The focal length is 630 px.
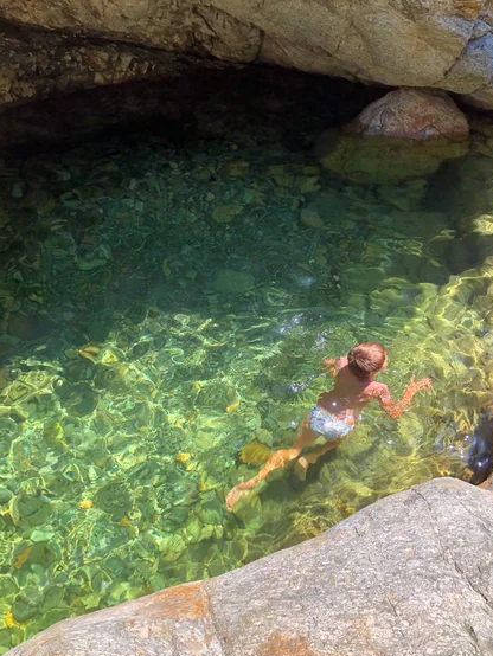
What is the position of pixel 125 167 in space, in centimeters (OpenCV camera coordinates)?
(-144, -191, 747)

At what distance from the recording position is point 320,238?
22.2 ft

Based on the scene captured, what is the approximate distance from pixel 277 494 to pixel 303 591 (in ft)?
5.64

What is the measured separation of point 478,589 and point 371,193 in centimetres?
530

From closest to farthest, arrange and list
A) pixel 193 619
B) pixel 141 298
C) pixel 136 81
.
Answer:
pixel 193 619, pixel 141 298, pixel 136 81

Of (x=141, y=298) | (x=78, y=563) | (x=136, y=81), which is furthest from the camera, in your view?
(x=136, y=81)

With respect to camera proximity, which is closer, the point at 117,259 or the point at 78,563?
the point at 78,563

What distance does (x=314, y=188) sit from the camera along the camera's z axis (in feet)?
24.2

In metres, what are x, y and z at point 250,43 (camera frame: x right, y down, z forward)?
(0.05, -3.64, 8.06)

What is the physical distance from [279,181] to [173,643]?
5.60m

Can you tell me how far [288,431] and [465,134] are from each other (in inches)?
207

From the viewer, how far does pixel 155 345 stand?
222 inches

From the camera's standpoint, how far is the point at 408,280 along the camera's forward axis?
6.32 meters

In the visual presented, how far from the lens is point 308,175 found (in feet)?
24.8

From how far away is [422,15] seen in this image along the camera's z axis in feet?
21.7

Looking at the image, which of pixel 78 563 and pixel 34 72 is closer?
pixel 78 563

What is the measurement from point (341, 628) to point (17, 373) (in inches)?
142

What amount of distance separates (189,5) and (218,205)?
2.57 meters

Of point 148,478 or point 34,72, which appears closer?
point 148,478

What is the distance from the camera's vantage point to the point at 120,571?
14.0 feet

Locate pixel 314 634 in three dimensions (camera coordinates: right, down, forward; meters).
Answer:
(0.31, 1.39, 2.83)

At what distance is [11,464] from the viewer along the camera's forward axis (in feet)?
15.6

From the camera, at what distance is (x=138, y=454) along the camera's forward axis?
488 cm
